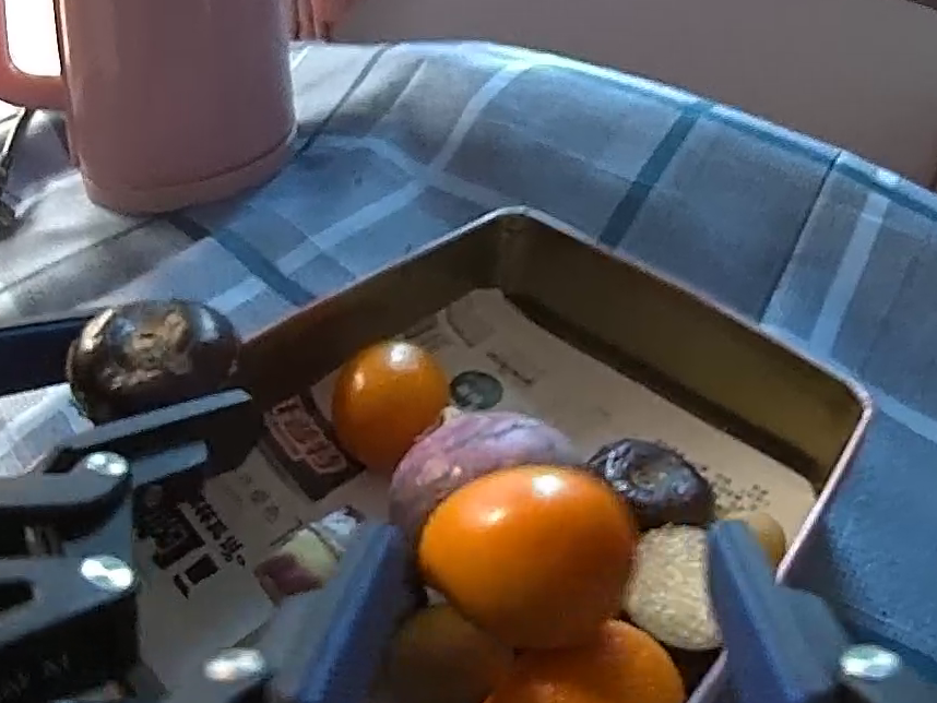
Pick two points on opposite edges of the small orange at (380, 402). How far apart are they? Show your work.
True size: about 3.7 cm
Opposite edges: (343, 444), (427, 353)
Apparent size = sqrt((427 - 343)^2 + (444 - 353)^2) = 124 px
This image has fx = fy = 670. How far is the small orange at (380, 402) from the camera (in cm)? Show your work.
Distance = focal length * true size / apparent size = 670 * 3.7 / 124 = 20.0 cm
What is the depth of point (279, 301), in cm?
25.5
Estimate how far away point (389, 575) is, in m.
0.106
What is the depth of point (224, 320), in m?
0.148
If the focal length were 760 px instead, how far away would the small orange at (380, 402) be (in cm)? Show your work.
Distance = focal length * true size / apparent size = 760 * 3.7 / 124 = 22.7 cm
